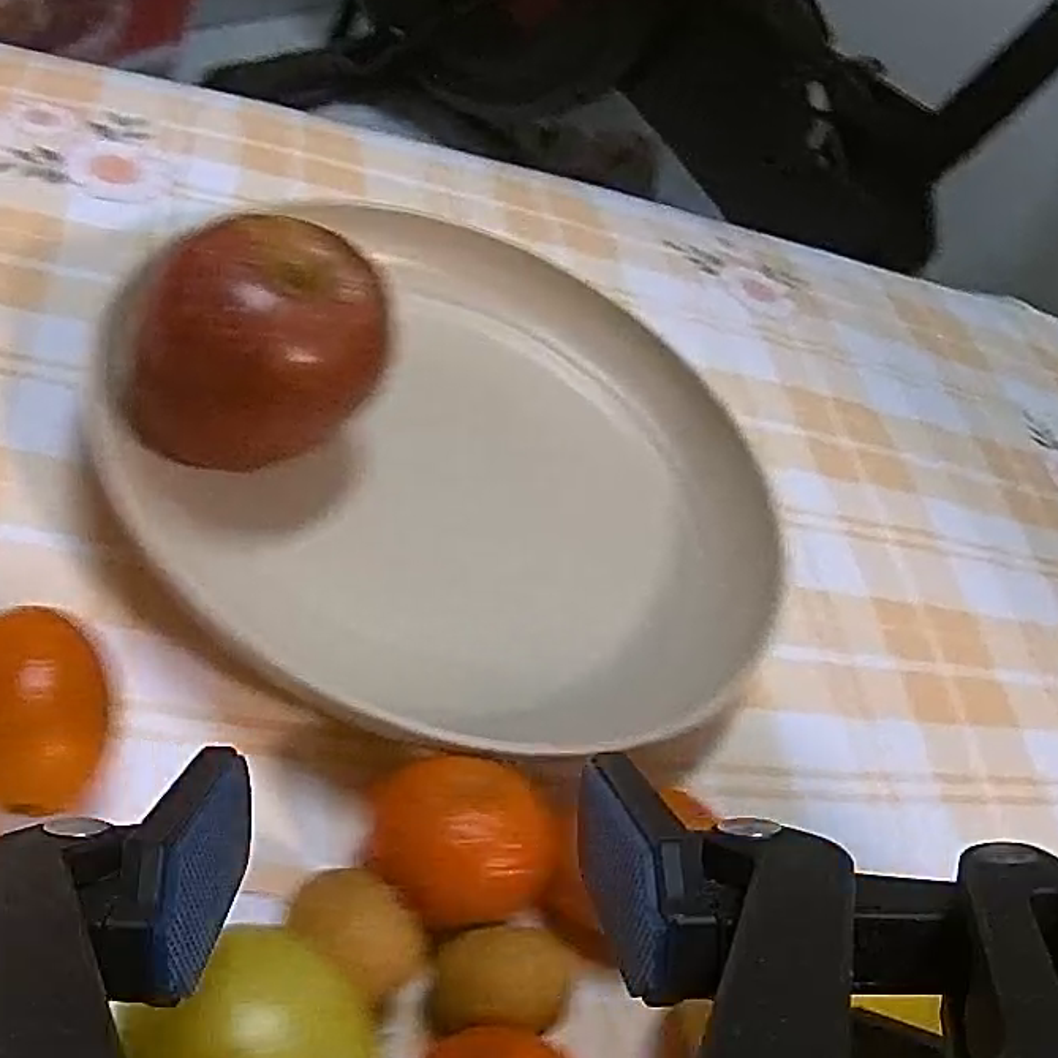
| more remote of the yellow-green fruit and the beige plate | beige plate |
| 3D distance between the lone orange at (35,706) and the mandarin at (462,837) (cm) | 8.5 |
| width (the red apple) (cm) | 6.2 |
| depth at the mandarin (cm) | 22.4 |
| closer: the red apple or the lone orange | lone orange |
